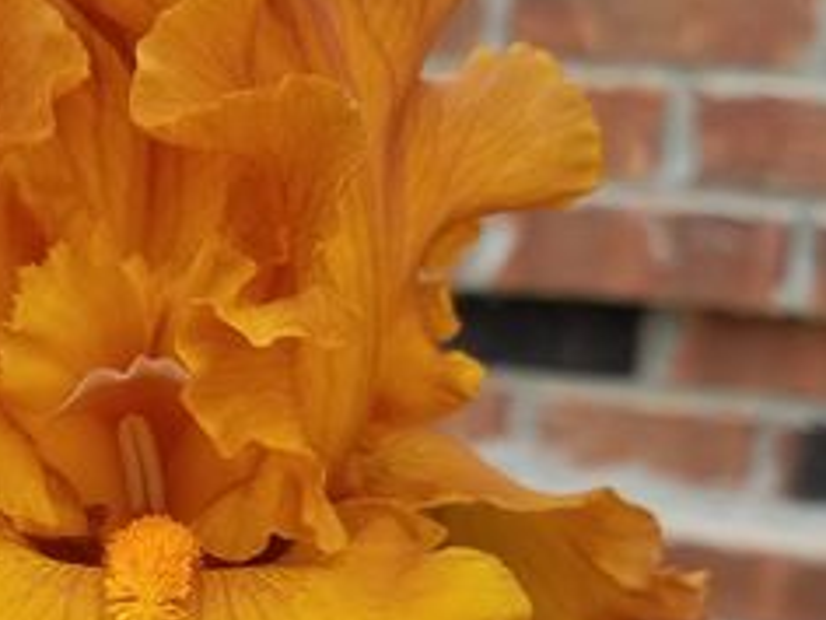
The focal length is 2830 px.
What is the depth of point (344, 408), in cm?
109.8
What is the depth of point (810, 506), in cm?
196.5
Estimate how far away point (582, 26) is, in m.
1.830
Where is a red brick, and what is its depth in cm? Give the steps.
Position in the image: (666, 12)
Edges: (516, 5), (813, 19)
Apparent size = √((813 − 516)² + (19 − 5)²) = 297 px
Actual size ≈ 19.0 cm
Distance from the camera = focal length × actual size / apparent size = 2830 × 19.0 / 297 = 181.0 cm
